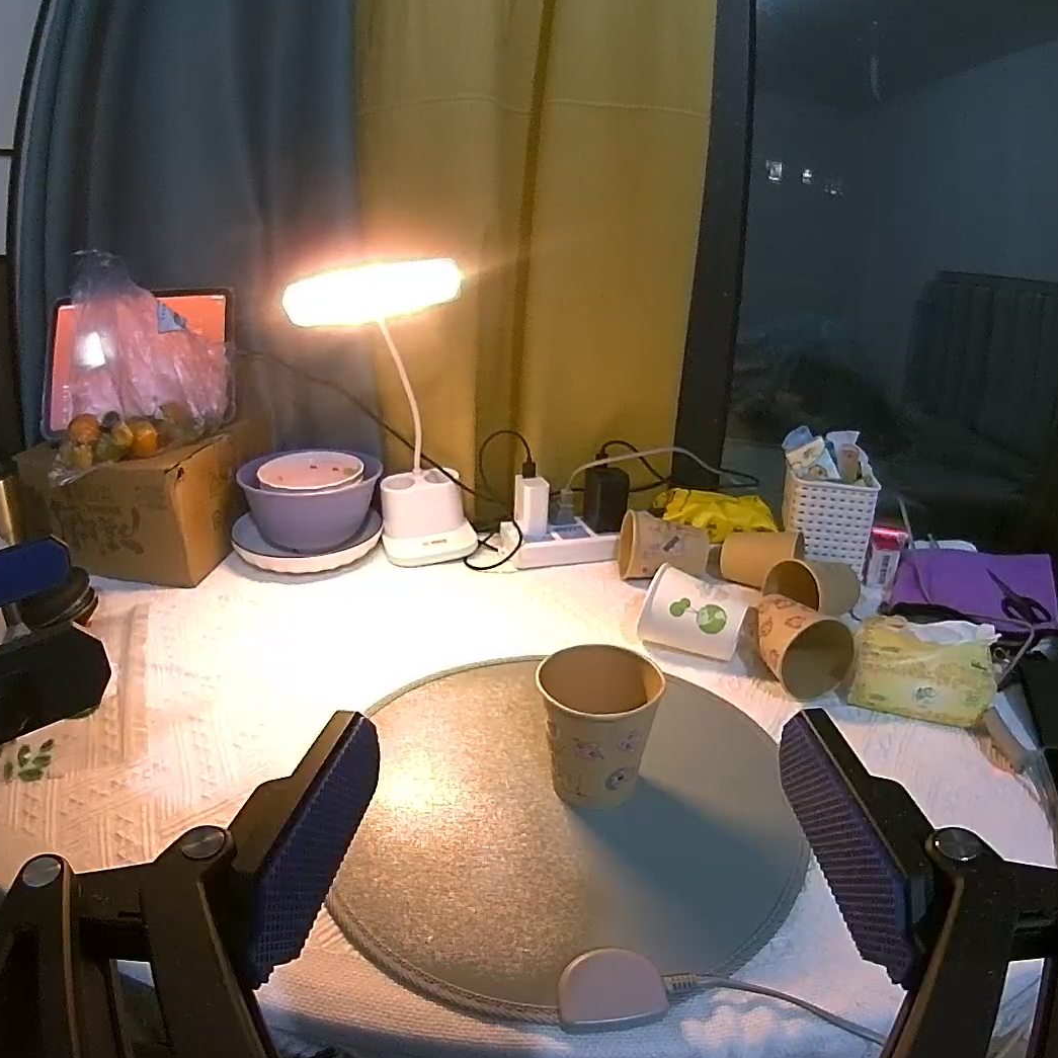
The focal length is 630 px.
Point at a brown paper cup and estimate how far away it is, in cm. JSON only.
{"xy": [600, 738], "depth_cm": 32.4}
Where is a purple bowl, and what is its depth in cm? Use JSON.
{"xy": [310, 502], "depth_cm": 58.1}
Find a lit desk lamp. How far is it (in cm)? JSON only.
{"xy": [414, 451], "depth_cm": 66.8}
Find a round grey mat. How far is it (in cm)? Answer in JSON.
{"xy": [485, 857], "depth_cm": 31.7}
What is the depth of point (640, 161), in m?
0.535
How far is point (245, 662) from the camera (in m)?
0.456
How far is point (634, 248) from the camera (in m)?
0.586
